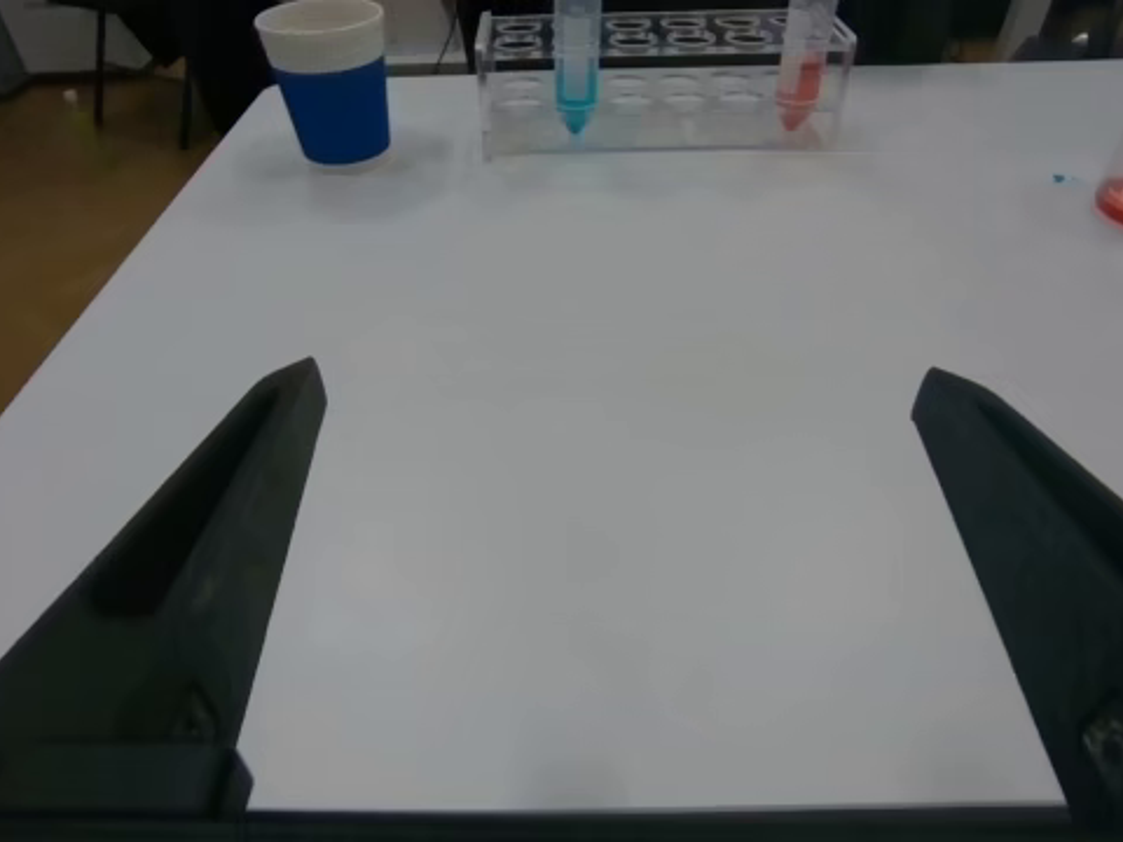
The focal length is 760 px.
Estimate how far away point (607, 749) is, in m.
0.22
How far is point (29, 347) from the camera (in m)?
1.57
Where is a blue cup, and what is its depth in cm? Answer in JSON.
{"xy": [319, 33], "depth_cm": 42.9}
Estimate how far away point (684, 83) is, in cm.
49.0
